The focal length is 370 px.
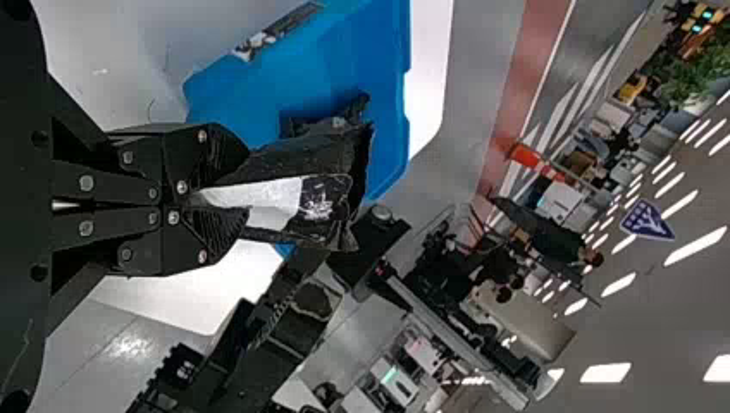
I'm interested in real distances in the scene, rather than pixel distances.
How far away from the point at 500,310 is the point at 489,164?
3.275 m

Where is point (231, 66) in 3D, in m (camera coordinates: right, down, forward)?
(-0.111, -0.115, 0.306)

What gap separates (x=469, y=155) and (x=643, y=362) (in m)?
2.904

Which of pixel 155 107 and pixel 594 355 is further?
pixel 594 355

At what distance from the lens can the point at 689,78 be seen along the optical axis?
8118 mm

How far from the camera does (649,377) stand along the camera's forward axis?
3.637 metres

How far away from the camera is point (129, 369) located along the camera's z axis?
1875 millimetres

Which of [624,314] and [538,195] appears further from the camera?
[538,195]

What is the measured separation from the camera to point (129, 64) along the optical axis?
28.2 centimetres

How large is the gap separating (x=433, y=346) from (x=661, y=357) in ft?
10.050

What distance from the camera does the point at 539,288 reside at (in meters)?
8.073

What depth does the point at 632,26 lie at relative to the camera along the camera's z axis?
5421mm

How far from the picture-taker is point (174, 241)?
147mm

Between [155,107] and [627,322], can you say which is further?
[627,322]

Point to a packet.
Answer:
[345, 162]

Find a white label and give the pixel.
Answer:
(271, 200)

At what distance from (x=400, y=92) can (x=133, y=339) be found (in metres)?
1.899

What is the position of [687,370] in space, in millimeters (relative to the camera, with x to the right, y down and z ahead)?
(2854, 1472, 3274)

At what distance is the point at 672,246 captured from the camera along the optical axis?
5.277m
